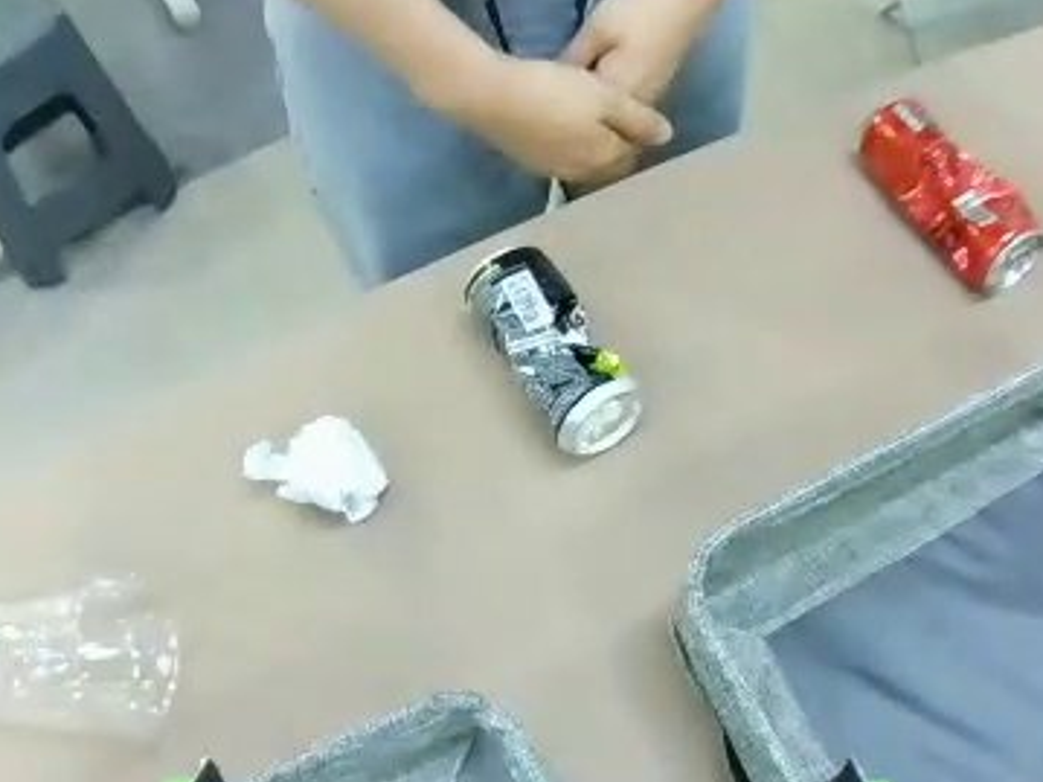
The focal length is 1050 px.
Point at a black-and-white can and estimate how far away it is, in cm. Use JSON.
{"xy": [553, 356], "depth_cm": 53.3}
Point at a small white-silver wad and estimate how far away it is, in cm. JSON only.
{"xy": [321, 466], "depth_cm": 51.9}
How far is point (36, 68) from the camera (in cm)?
153.6
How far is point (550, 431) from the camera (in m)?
0.558
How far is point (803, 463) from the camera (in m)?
0.537
